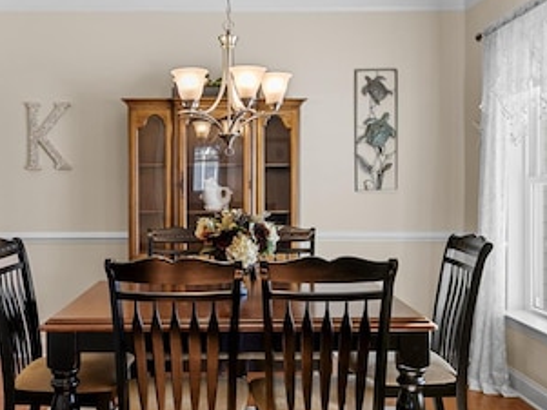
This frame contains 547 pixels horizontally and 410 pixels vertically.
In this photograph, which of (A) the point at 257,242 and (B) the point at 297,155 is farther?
(B) the point at 297,155

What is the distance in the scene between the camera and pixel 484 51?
4637 millimetres

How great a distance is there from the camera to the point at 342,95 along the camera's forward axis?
206 inches

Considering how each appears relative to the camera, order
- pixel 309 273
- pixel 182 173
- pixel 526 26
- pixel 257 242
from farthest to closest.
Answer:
pixel 182 173
pixel 526 26
pixel 257 242
pixel 309 273

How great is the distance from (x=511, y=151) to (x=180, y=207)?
2152 mm

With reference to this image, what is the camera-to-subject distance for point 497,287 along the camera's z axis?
447 centimetres

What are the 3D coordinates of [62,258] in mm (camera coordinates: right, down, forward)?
(-1544, 389, 5138)

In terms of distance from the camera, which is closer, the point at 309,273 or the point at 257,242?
the point at 309,273

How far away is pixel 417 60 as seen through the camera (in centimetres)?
524

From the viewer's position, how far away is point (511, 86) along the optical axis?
424 cm

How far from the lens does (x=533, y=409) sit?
13.6ft

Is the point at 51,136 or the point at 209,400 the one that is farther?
the point at 51,136

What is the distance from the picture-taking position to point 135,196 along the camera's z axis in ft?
15.8

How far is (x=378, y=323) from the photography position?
2.52 meters

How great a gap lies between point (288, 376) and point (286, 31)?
129 inches

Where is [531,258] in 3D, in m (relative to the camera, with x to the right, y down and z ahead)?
(1.57, 0.32, 4.52)

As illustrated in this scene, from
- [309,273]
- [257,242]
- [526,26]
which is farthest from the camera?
[526,26]

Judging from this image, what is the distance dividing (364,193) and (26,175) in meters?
2.48

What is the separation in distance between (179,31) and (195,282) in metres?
3.17

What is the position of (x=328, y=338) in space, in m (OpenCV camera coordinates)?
(0.18, 0.44, 2.41)

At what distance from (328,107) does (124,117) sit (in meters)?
1.49

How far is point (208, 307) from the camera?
2.87 m

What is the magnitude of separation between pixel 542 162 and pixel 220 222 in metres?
2.19
